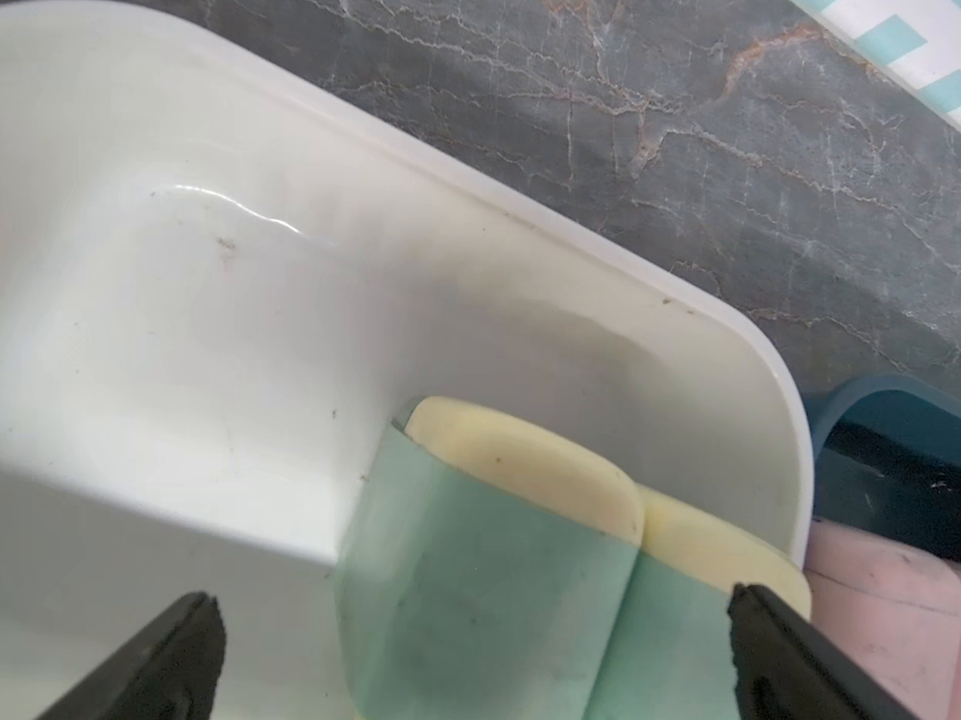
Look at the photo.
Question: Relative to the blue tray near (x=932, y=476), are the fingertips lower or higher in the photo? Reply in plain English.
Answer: In the photo, the fingertips appear lower than the blue tray near (x=932, y=476).

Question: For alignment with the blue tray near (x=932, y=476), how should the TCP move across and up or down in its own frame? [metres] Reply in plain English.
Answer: The sideways and vertical offset from the gripper's axis to the blue tray near (x=932, y=476) is 0.240 m right and 0.094 m down.

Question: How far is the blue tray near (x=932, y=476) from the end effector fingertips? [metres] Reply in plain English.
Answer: Distance from the claw tips to the blue tray is estimated at 0.299 m.

